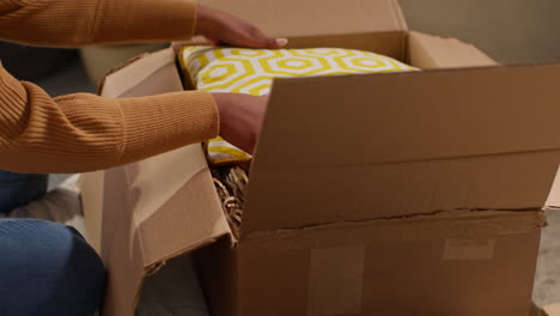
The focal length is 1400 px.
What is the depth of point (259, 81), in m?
2.17
